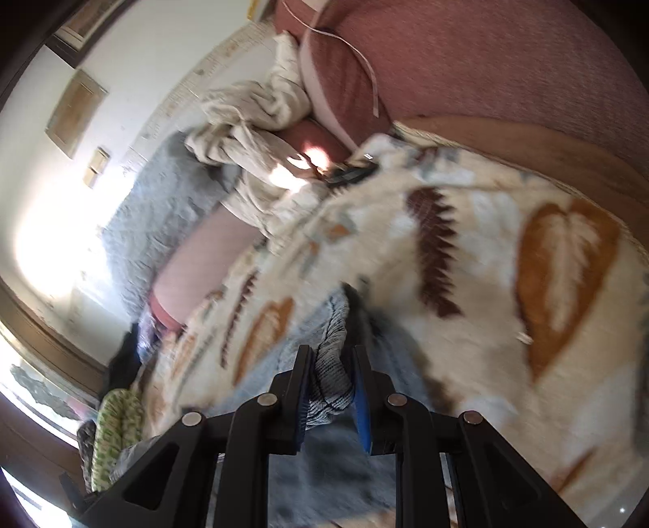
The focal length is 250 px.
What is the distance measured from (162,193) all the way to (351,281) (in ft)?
1.994

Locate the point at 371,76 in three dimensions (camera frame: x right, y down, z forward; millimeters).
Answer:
(107, -509, 441)

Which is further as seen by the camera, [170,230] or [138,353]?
[138,353]

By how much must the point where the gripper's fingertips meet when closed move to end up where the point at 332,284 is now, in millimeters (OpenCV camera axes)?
(5, -37, 198)

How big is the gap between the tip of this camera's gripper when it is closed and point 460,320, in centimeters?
10.0

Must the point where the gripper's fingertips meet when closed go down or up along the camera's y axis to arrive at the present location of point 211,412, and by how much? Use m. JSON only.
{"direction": "down", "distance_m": 0.171}

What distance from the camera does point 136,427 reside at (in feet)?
1.740

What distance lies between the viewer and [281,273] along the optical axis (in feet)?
1.452

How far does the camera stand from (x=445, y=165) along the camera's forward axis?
281mm

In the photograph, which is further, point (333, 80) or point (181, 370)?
point (181, 370)

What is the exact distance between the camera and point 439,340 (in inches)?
6.62

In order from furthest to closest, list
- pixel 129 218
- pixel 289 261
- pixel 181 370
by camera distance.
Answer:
1. pixel 129 218
2. pixel 181 370
3. pixel 289 261

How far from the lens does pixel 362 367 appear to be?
9.9cm

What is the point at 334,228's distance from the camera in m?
0.404

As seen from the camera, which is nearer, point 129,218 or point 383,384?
point 383,384

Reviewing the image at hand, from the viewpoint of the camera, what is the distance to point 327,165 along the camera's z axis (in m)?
0.571

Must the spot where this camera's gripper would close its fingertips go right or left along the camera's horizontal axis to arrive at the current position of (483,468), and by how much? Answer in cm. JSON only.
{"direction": "right", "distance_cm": 4.0}

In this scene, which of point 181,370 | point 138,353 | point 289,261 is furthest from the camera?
point 138,353

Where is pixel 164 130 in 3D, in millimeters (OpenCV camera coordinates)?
(-591, -560, 623)

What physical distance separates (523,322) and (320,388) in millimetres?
145

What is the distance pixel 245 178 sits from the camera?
55.4cm

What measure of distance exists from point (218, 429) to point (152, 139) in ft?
3.317

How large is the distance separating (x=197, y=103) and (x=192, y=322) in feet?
2.470

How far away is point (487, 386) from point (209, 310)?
0.648m

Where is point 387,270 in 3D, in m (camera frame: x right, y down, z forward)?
(0.065, -0.016, 0.267)

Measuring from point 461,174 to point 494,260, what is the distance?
0.137 m

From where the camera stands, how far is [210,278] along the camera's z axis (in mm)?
666
